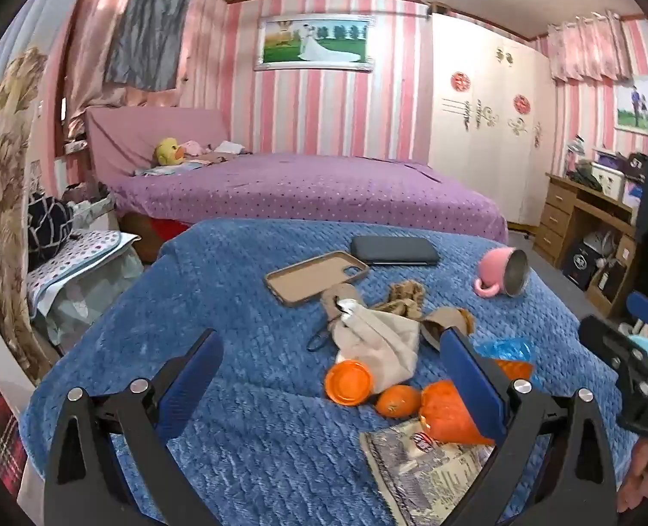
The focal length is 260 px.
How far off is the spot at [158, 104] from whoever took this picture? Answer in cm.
Roughly 152.5 cm from the viewpoint.
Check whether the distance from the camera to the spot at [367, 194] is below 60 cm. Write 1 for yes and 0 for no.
0
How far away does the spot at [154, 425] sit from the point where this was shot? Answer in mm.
About 52 mm from the camera.
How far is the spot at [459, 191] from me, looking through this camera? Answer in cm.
It's about 116.6 cm away.
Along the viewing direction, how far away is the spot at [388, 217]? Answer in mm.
About 1046 mm.
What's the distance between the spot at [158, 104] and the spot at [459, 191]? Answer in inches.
approx 87.6 in
